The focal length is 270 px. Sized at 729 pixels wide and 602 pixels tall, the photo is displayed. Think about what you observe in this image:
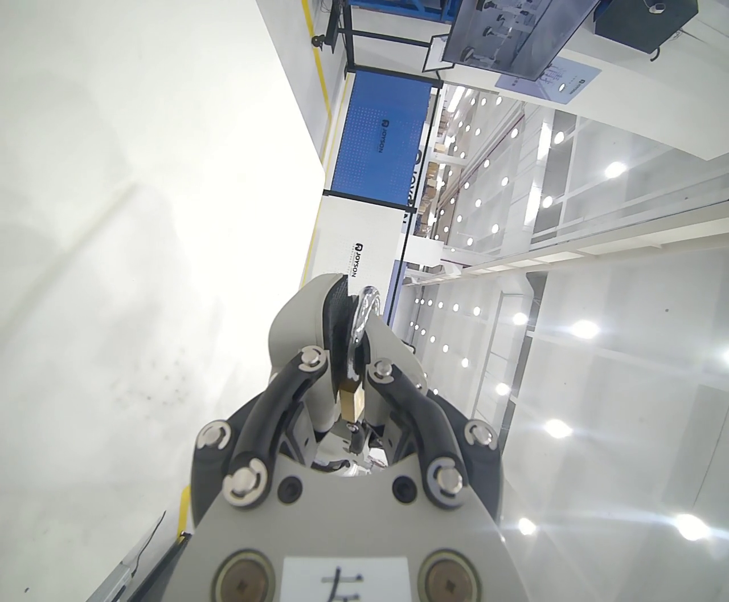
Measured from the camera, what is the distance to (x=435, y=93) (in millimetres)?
3203

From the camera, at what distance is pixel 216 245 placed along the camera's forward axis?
300mm

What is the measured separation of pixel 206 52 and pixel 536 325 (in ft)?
23.791

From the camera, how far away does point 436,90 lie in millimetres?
3193

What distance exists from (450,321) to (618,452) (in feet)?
14.896

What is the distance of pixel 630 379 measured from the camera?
445.1 centimetres

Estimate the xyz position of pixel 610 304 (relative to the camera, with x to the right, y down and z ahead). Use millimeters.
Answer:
(4824, 52, 4867)

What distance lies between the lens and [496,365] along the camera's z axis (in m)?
6.648

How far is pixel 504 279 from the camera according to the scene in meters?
6.596

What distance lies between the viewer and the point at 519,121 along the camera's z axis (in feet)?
18.515

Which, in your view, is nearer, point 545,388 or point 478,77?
point 478,77

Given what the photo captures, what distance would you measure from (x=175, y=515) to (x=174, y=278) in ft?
7.827

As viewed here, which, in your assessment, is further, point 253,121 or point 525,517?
point 525,517

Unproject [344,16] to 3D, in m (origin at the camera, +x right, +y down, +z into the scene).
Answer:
(-0.092, -2.715, 2.414)

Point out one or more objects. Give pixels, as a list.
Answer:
- silver shackle (365, 309)

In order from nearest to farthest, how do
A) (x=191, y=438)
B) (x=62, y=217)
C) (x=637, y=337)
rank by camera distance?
1. (x=62, y=217)
2. (x=191, y=438)
3. (x=637, y=337)

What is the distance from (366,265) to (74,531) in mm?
3260

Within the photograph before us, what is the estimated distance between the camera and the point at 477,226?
7.071m
